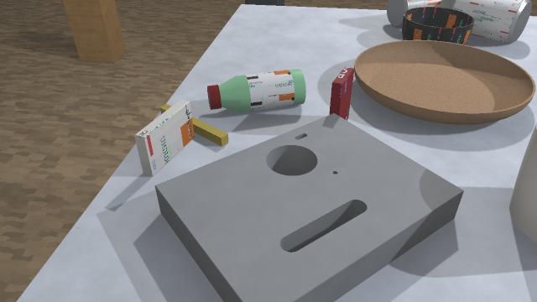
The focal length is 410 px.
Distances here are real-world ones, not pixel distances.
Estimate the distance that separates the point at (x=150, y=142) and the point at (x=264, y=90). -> 0.162m
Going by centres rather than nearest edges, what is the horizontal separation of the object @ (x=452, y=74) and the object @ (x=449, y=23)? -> 0.183m
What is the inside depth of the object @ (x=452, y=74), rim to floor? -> 0.028m
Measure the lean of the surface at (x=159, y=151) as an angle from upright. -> 0°
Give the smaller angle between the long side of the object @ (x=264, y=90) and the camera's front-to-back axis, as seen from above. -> 76°
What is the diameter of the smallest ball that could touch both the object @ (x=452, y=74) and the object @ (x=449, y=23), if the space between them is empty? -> 0.013m
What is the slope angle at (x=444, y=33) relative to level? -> 88°
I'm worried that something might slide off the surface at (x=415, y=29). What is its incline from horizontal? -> 88°
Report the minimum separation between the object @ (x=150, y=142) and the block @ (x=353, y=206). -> 0.055m
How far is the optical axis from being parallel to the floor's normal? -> 54°
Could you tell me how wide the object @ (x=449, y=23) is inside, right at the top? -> 0.108m
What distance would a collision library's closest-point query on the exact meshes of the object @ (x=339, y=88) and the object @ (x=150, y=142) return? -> 0.156m
